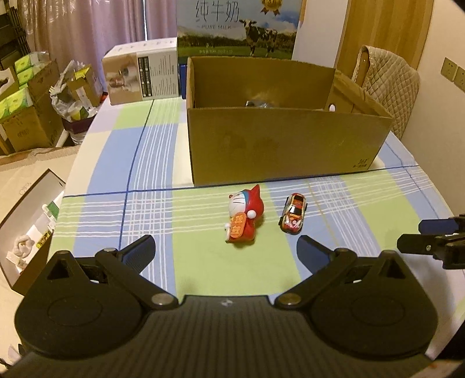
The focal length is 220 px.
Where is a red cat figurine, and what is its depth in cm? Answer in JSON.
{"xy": [243, 216], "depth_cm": 24.7}
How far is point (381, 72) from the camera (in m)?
0.601
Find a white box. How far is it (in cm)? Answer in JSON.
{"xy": [140, 75], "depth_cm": 43.8}
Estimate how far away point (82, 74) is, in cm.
75.9
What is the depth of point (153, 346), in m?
0.040
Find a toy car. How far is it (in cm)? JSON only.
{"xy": [293, 213], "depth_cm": 28.0}
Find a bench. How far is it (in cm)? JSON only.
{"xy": [122, 174], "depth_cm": 33.2}
